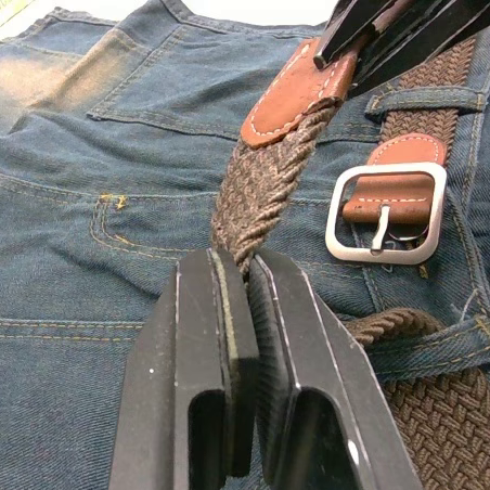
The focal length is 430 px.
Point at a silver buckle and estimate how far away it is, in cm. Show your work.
Location: (375, 255)
Endpoints: (330, 208), (441, 215)
Span in the image = sqrt((441 - 330)^2 + (215 - 208)^2) = 111 px
Real span: about 4.6 cm
Distance from the camera = focal length * real span / span in the image = 430 * 4.6 / 111 = 17.8 cm
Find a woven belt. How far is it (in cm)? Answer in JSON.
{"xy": [475, 466], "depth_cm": 11.9}
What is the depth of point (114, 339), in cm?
18.2
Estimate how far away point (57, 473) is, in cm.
15.0
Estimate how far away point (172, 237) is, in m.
0.209
